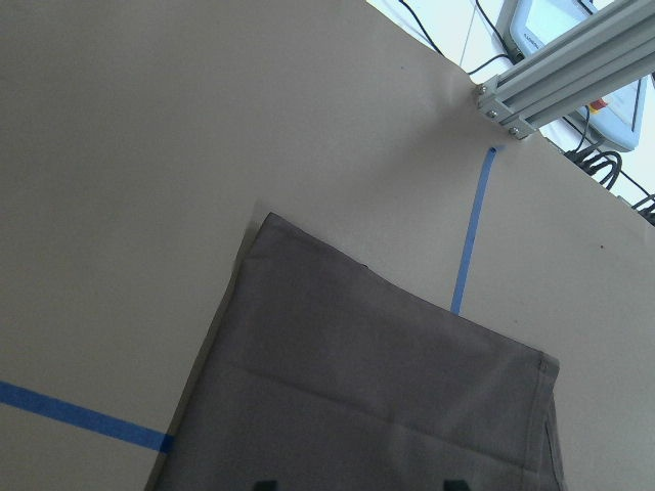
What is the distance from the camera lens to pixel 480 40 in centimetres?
67.9

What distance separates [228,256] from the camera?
329mm

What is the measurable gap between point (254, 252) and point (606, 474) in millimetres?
416

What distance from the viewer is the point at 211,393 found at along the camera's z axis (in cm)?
30.1

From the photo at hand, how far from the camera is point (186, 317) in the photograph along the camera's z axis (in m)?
0.306

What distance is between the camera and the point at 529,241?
1.590 ft

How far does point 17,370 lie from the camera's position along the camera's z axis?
257mm

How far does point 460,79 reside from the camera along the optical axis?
1.585ft

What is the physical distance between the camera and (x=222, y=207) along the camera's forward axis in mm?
334

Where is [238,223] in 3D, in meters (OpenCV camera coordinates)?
(-0.063, -0.018, 0.338)

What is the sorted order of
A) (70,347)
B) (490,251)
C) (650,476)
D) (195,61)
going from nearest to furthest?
(70,347)
(195,61)
(490,251)
(650,476)

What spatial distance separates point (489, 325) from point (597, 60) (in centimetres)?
24.0

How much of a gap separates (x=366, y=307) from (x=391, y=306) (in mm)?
24

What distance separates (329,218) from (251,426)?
162 mm

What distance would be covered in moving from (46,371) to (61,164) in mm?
123

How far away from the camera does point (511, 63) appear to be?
702 mm

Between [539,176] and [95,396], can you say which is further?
[539,176]

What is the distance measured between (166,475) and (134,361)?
0.069 m

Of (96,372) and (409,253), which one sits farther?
(409,253)

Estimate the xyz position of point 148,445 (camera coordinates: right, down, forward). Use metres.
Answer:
(-0.106, 0.116, 0.280)

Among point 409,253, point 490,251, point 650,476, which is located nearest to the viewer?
point 409,253

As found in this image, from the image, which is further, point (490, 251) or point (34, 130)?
point (490, 251)

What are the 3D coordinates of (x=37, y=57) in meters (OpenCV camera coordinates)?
(-0.182, -0.119, 0.296)
